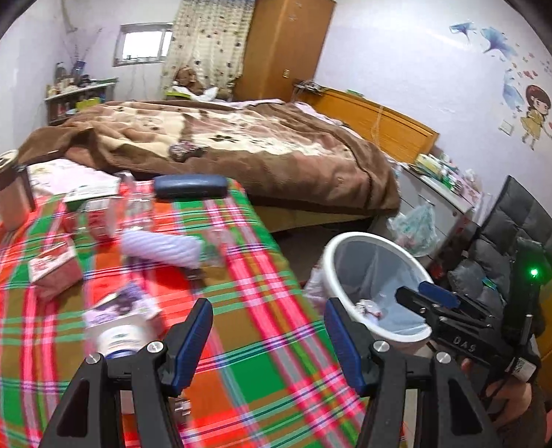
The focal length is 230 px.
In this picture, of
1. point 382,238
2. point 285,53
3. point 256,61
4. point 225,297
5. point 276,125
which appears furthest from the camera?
point 256,61

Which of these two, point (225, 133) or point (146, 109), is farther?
point (146, 109)

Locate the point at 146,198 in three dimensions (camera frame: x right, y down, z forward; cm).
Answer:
(-22.8, -4.9, 35.2)

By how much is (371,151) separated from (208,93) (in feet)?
6.106

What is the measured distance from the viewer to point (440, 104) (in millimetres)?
1007

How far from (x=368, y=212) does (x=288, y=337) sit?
35.39 inches

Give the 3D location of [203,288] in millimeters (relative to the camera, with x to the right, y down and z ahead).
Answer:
(-83, 73, 243)

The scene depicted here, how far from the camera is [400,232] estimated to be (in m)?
0.955

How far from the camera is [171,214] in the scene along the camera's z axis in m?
0.335

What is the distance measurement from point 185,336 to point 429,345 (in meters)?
1.135

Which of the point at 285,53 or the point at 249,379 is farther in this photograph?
the point at 285,53

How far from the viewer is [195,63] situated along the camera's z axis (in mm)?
1935

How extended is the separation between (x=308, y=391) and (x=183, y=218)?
294 mm

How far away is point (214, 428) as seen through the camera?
0.408 ft

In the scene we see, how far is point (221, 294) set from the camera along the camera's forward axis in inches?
9.59

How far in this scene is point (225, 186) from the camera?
41.0cm

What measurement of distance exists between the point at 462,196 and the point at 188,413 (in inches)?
53.70

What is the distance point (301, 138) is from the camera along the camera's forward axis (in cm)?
121.3

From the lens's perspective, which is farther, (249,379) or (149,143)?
(149,143)

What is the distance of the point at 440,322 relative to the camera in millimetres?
126

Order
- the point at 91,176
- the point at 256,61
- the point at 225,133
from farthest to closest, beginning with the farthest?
the point at 256,61, the point at 225,133, the point at 91,176

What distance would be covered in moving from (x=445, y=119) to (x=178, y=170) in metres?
1.488

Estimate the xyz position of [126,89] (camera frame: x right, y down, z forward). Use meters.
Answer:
(-1.591, -1.515, 1.737)
